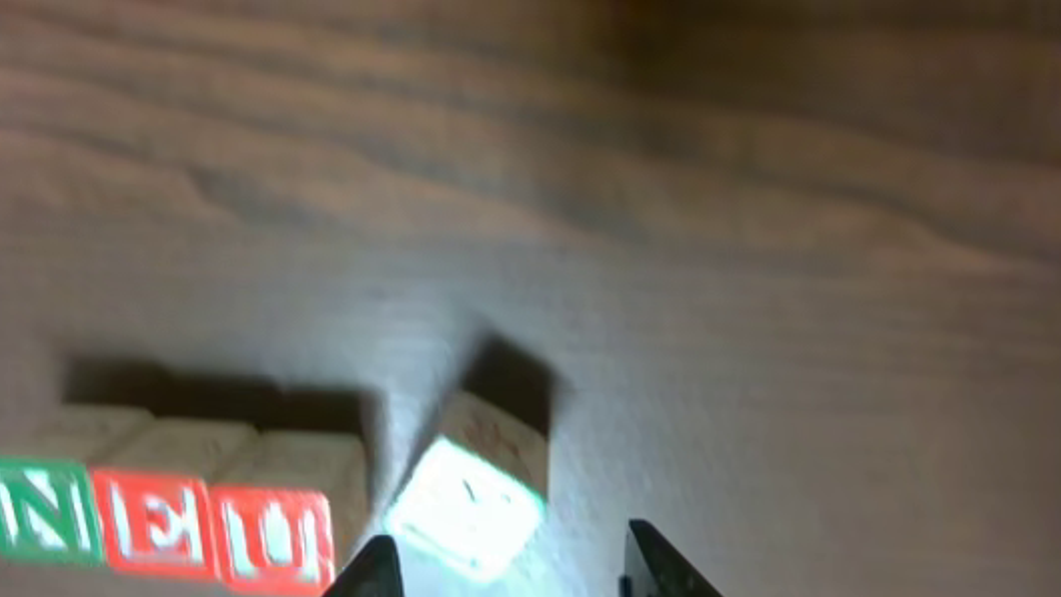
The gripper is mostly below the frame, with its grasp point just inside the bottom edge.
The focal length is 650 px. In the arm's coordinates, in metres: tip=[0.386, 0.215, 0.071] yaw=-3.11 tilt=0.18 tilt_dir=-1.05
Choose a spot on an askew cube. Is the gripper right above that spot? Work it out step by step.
Askew cube: pixel (473, 493)
Spot straight below the gripper: (525, 398)
Offset right in the picture ≈ -0.009 m
Offset up in the picture ≈ -0.010 m
Picture right, in the arm's axes = (cos(yaw), sin(yaw)) = (cos(-3.11), sin(-3.11)) = (-1.000, -0.032)
Picture up, in the arm's axes = (-sin(yaw), cos(yaw)) = (0.032, -1.000)
Move = offset right · picture right + offset up · picture up = -0.009 · (-1.000, -0.032) + (-0.010) · (0.032, -1.000) = (0.009, 0.010) m
Goal = tip + move = (0.386, 0.215) + (0.009, 0.010) = (0.395, 0.225) m
Distance to move = √(0.009² + 0.010²) = 0.013 m
Lined up (within 0.02 m)? 0.013 < 0.02, so yes
